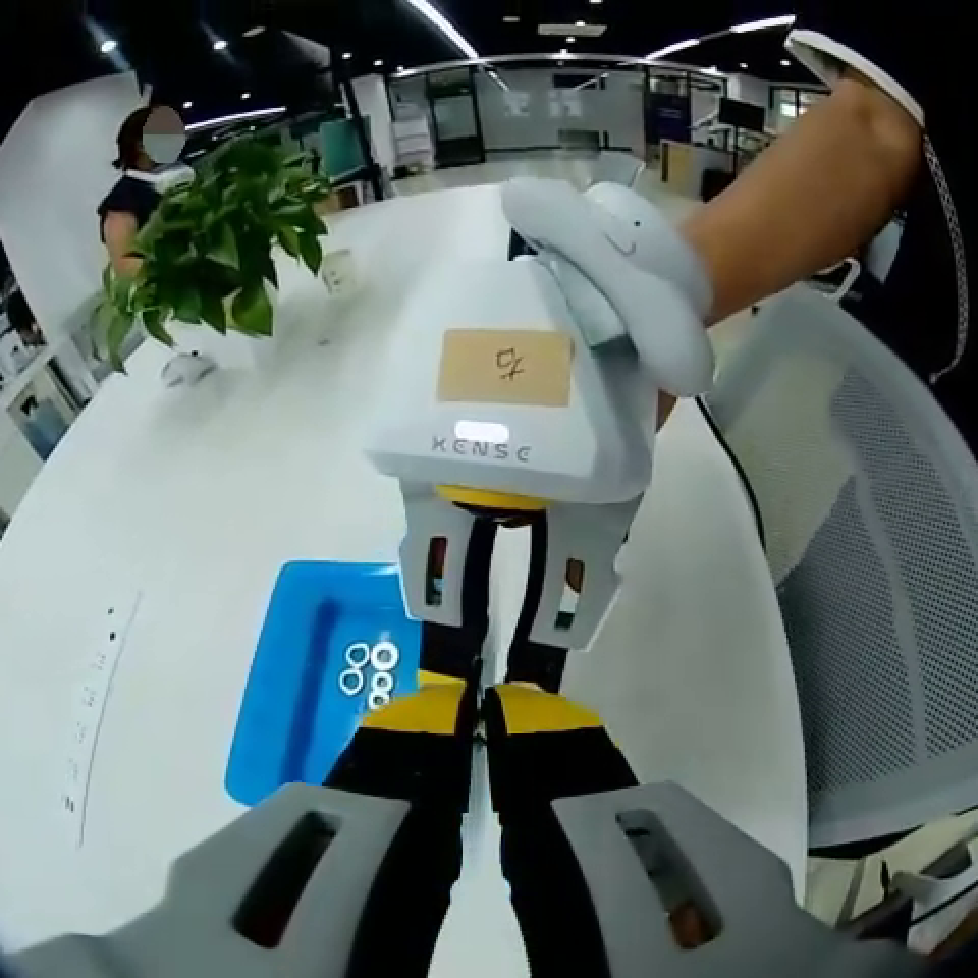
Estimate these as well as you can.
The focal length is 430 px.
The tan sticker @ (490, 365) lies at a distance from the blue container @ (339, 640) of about 26.6 centimeters.
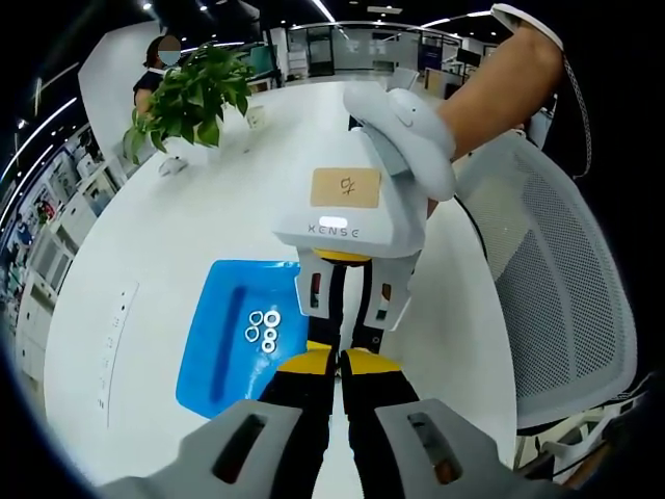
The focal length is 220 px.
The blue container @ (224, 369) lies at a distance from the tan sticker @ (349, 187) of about 23.4 centimeters.
